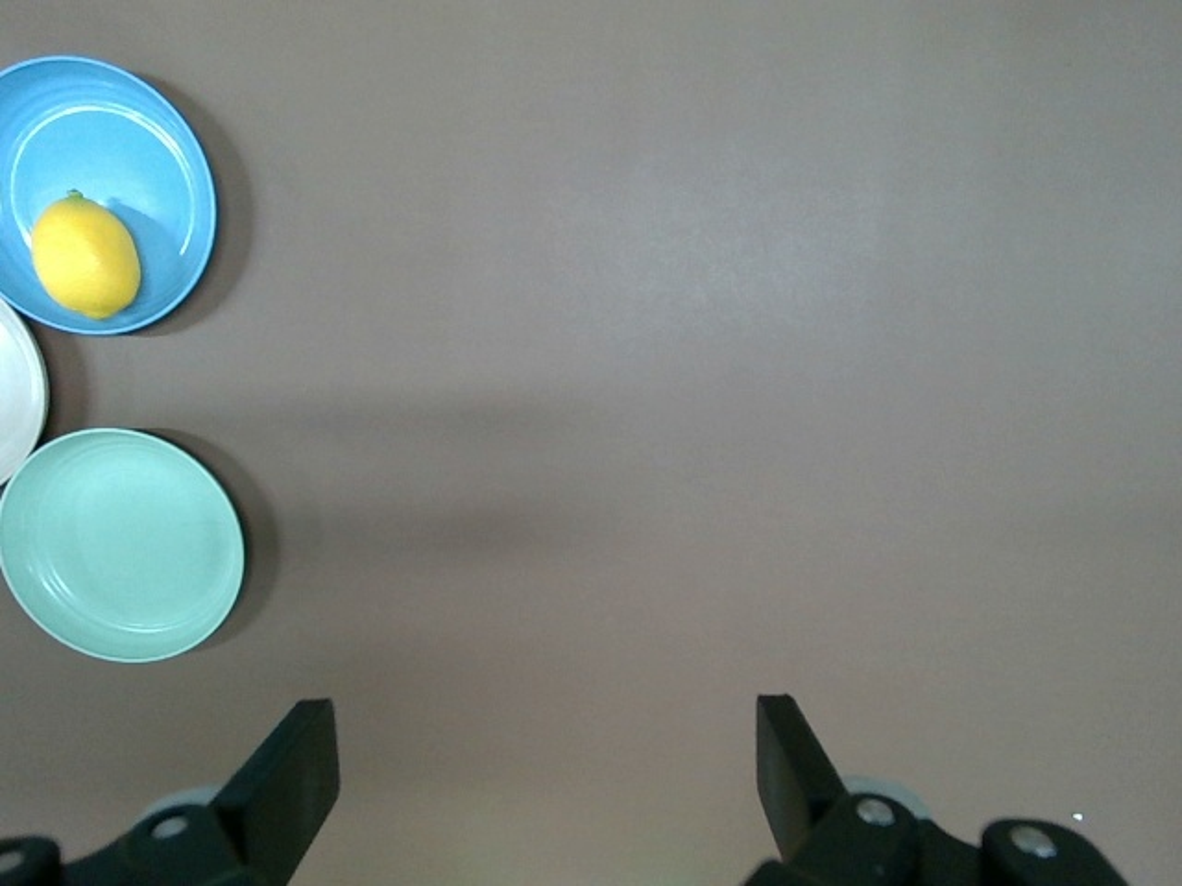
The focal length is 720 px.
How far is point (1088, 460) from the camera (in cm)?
58.6
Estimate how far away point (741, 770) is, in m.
0.631
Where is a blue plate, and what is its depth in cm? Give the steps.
Position in the image: (87, 128)
Edge pixels: (108, 63), (108, 333)
Size in pixels = 333 - 63 = 270 px
True size ~ 19.5 cm
Depth = focal length * true size / size in pixels = 720 * 19.5 / 270 = 52.0 cm
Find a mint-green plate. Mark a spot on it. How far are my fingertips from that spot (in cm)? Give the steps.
Where the fingertips would meet: pixel (548, 705), depth ~ 16.4 cm
Mint-green plate: pixel (120, 534), depth ~ 59.3 cm
Ahead = object depth - fingertip depth = 59.3 - 16.4 = 42.9 cm
Right of the fingertips ~ -38.6 cm
Down from the fingertips ~ 1.5 cm
Total distance = sqrt(ahead**2 + right**2 + down**2) = sqrt(42.9**2 + (-38.6)**2 + 1.5**2) = 57.7 cm
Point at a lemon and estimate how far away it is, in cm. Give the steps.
Position in the image: (84, 250)
Edge pixels: (45, 285), (126, 229)
Size in pixels = sqrt((126 - 45)**2 + (285 - 229)**2) = 98 px
True size ~ 6.6 cm
Depth = focal length * true size / size in pixels = 720 * 6.6 / 98 = 48.5 cm
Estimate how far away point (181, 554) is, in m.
0.595
